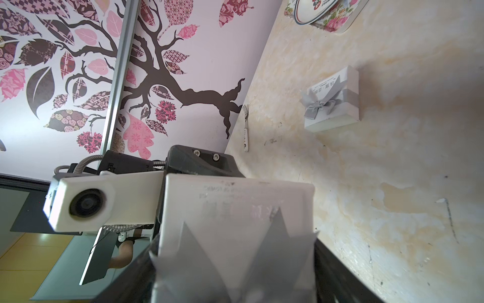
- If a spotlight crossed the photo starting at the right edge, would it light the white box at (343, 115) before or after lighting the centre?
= before
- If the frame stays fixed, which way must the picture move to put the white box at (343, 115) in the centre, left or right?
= left
